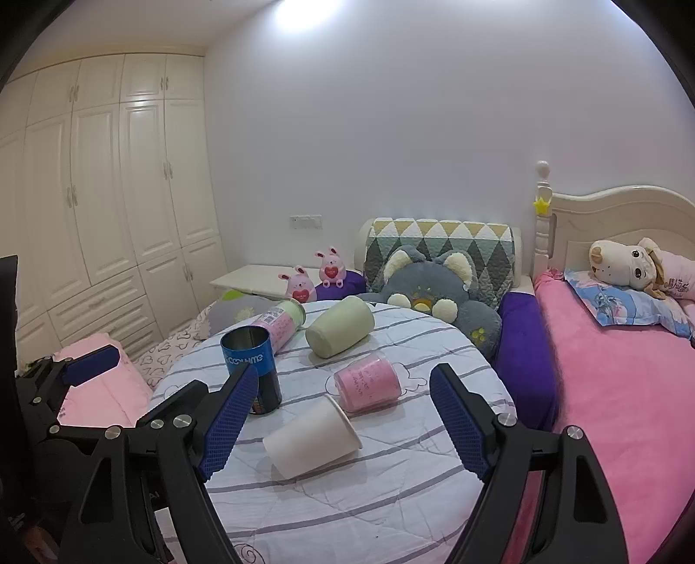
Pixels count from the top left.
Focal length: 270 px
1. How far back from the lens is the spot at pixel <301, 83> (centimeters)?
113.7 centimetres.
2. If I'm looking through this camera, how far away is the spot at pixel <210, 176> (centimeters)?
177.6 centimetres.
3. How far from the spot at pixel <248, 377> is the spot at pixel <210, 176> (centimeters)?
218.2 centimetres.
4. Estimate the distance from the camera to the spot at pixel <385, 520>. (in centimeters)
17.4 centimetres.
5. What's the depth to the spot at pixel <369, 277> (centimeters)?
116.9 centimetres.
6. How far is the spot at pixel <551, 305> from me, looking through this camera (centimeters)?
72.7 centimetres.
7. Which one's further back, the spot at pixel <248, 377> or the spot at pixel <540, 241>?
The spot at pixel <540, 241>.
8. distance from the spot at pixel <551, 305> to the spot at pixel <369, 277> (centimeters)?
76.5 centimetres.
